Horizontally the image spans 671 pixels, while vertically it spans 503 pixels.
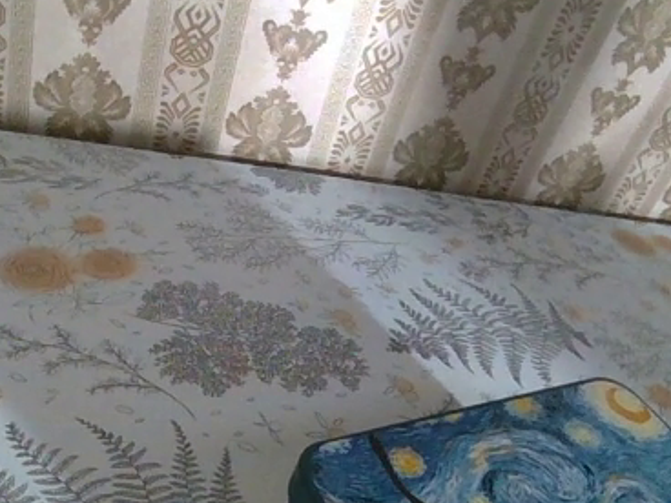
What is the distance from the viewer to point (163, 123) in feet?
1.749

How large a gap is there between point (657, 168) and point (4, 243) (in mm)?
568

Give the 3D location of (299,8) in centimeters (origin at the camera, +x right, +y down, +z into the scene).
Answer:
(-2.6, -17.1, 51.1)

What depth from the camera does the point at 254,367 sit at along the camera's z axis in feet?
1.219

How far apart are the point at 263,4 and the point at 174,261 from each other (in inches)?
7.88

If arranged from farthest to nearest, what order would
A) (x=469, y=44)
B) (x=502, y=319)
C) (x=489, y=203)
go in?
(x=489, y=203) > (x=469, y=44) > (x=502, y=319)

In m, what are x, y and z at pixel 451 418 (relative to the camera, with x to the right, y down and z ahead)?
(0.044, 0.064, 0.273)

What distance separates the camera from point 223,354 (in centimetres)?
37.2

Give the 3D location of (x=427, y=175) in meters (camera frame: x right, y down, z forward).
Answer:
(0.077, -0.064, 0.623)

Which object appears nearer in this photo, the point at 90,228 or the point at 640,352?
the point at 90,228

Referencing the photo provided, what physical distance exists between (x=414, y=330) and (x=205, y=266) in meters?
0.134

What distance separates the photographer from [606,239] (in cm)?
63.5

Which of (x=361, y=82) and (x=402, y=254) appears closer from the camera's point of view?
(x=402, y=254)

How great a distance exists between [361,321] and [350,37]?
22.2 centimetres

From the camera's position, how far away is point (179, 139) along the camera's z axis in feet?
1.787

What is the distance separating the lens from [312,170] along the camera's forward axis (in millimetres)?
590

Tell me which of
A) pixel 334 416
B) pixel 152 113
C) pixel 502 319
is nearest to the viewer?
pixel 334 416

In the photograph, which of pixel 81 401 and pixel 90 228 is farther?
pixel 90 228

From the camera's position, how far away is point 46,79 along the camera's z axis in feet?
1.613

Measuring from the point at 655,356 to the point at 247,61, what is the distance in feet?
1.159

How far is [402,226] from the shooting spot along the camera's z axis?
545 millimetres

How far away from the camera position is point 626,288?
1.880 ft
